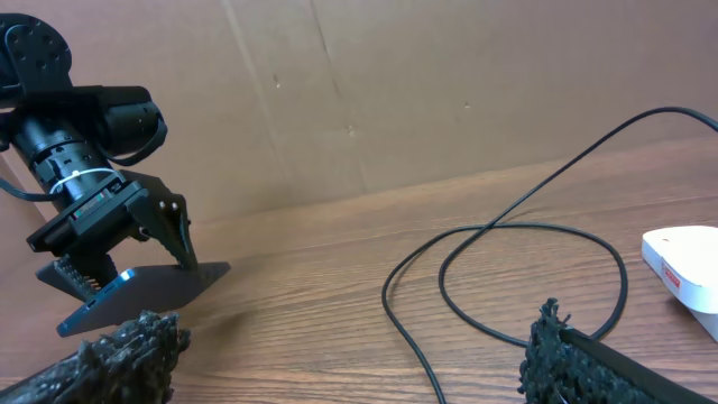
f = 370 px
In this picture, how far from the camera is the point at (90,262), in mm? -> About 339 mm
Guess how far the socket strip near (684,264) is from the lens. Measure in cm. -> About 26.1 cm
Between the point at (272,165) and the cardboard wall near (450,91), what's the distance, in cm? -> About 34.4 cm
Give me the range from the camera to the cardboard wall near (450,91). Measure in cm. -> About 56.1 cm
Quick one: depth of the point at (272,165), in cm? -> About 68.7 cm
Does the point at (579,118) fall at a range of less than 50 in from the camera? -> Yes
